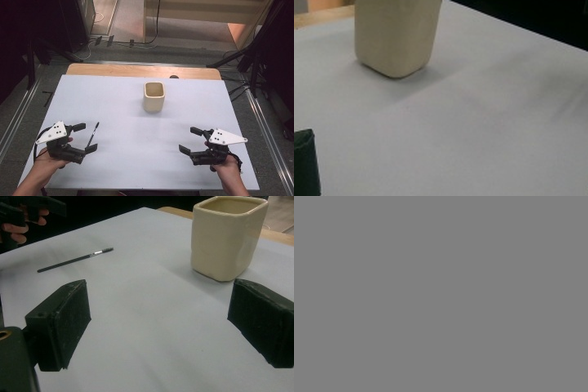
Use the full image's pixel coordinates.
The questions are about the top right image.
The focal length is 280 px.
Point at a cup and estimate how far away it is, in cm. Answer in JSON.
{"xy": [397, 25], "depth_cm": 29.9}
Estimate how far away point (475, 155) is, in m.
0.266
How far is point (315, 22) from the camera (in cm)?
49.6
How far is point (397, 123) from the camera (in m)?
0.283
